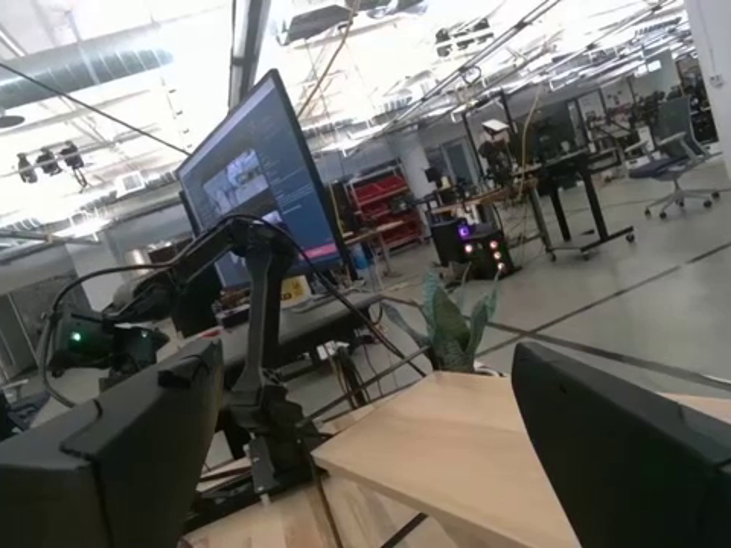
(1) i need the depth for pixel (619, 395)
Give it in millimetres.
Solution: 82
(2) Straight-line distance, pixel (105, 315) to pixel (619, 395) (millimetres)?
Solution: 613
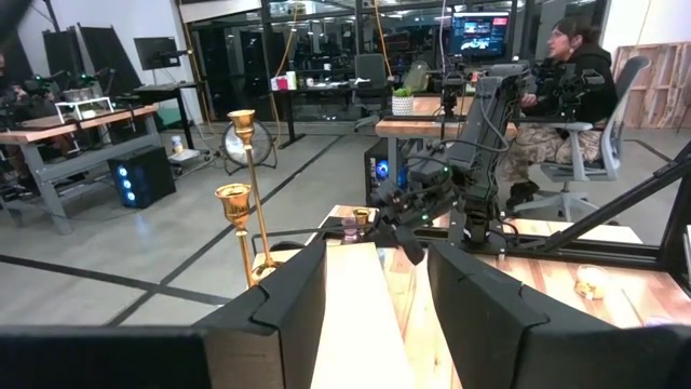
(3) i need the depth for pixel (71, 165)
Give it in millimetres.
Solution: 2806
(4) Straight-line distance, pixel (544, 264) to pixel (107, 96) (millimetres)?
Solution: 3445
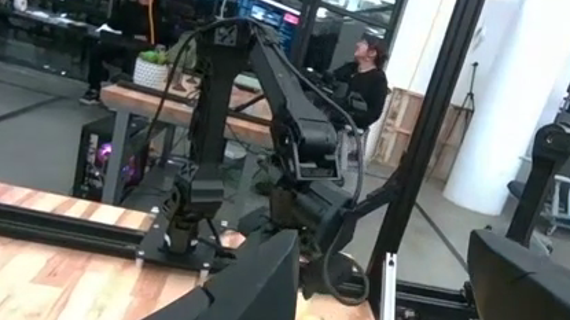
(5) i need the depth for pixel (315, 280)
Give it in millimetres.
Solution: 596
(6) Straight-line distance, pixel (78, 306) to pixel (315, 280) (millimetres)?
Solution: 342
